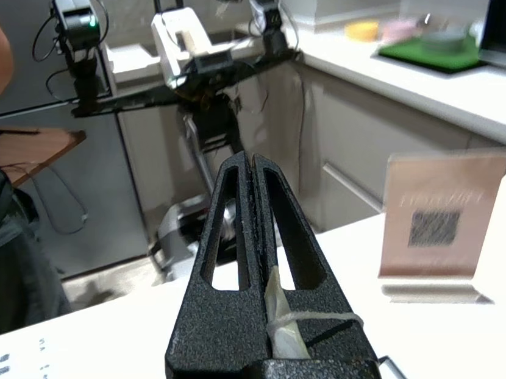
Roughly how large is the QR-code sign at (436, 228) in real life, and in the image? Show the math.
Actual span ≈ 4.3 cm
Opposite edges: (411, 228), (457, 228)
Span in pixels = 457 - 411 = 46 px
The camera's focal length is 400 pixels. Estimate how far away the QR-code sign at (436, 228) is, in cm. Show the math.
Depth = focal length * actual span / span in pixels = 400 * 4.3 / 46 = 37.4 cm
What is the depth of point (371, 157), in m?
1.165
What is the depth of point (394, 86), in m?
0.970
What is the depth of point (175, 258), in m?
1.418
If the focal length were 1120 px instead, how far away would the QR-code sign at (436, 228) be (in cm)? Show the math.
Depth = focal length * actual span / span in pixels = 1120 * 4.3 / 46 = 104.7 cm
